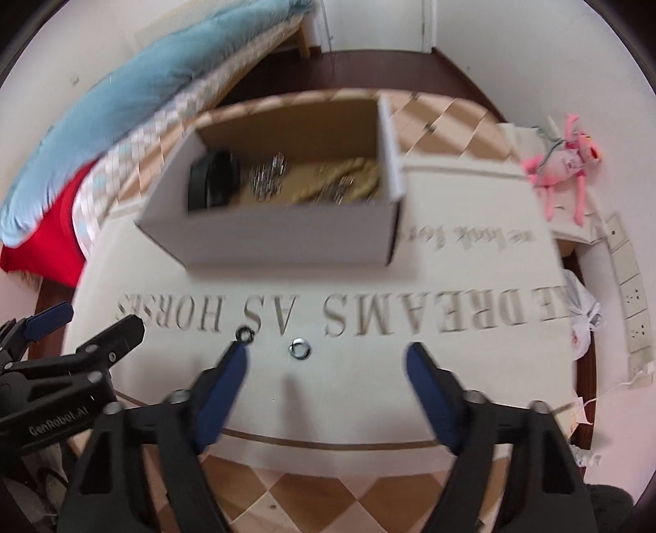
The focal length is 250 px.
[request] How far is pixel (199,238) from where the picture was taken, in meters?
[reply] 0.158 meters
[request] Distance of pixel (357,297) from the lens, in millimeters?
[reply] 176 millimeters
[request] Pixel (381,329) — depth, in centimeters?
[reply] 16.5 centimeters
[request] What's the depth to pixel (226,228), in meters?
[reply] 0.147 meters
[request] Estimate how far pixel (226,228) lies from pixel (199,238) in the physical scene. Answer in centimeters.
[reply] 2.8 centimeters
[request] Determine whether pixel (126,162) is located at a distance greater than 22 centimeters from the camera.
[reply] yes
